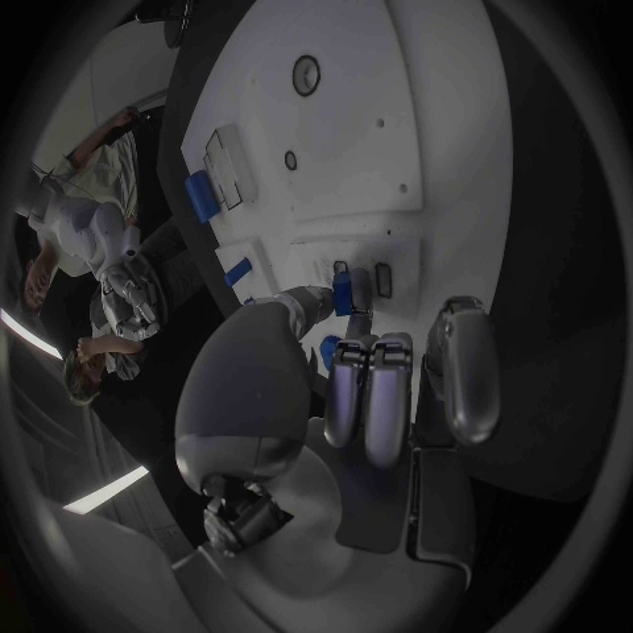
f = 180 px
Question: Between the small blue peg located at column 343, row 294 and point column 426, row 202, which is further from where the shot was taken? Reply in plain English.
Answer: The small blue peg located at column 343, row 294 is further away.

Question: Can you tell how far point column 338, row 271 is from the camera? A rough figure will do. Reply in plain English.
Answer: Its depth is about 146mm.

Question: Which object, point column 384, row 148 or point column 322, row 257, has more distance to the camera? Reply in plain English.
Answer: Point column 322, row 257 is deeper.

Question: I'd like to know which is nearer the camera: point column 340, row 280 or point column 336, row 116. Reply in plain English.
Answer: Looks like point column 336, row 116.

